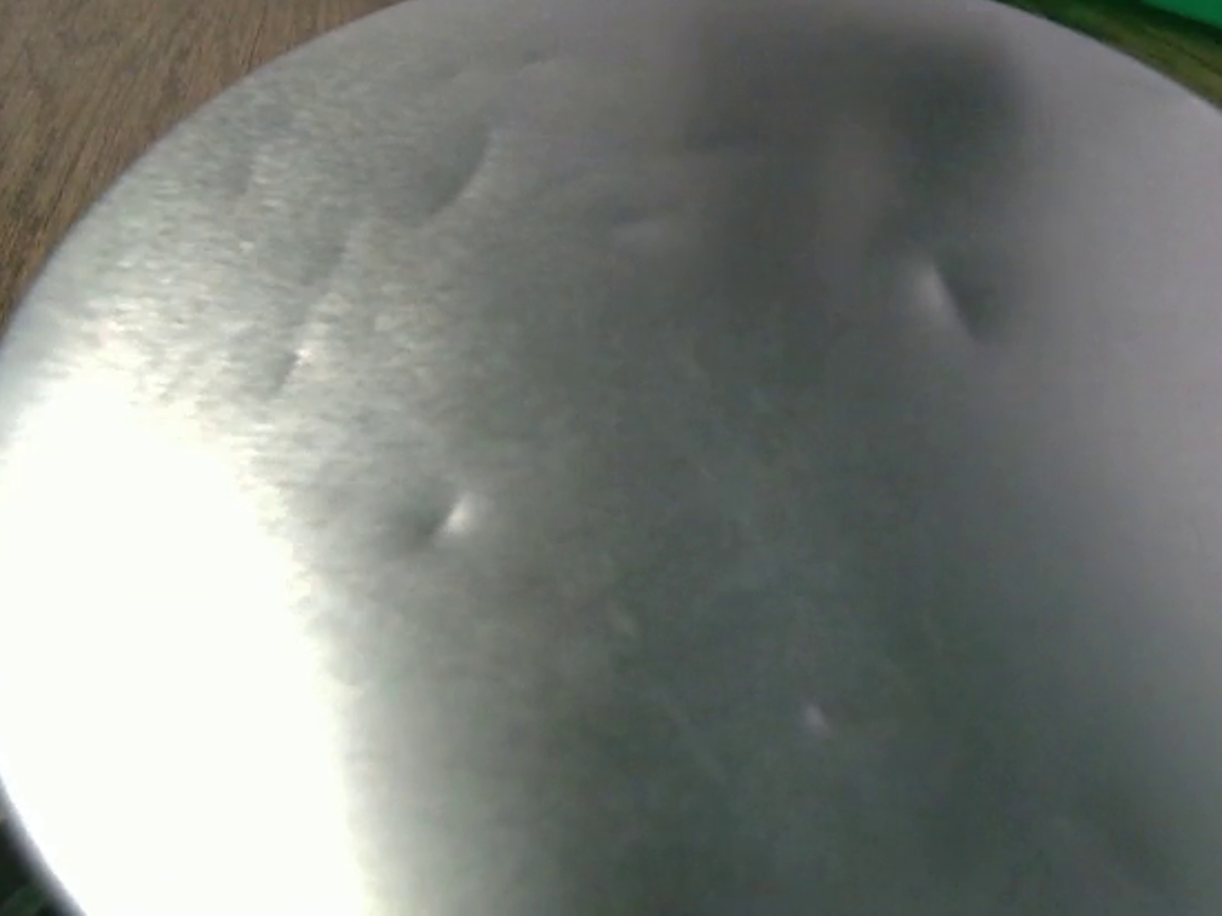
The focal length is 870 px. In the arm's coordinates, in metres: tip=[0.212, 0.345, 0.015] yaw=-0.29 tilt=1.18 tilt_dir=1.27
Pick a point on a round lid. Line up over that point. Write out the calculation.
Round lid: pixel (750, 438)
Spot straight below the gripper: (693, 696)
Gap right in the picture ≈ 0.002 m
Gap up in the picture ≈ -0.010 m, ignoring height (the point only appears above the landing spot because of the viewpoint)
Picture right, in the arm's axes = (cos(yaw), sin(yaw)) = (cos(-0.29), sin(-0.29)) = (0.958, -0.286)
Picture up, in the arm's axes = (-sin(yaw), cos(yaw)) = (0.286, 0.958)
Move = gap right · picture right + gap up · picture up = 0.002 · (0.958, -0.286) + (-0.010) · (0.286, 0.958) = (-0.001, -0.010) m
Goal = tip + move = (0.212, 0.345) + (-0.001, -0.010) = (0.211, 0.335) m
Length of the move = √((-0.001)² + (-0.010)²) = 0.010 m
Lined up already (within 0.02 m)? 0.010 < 0.02, so yes
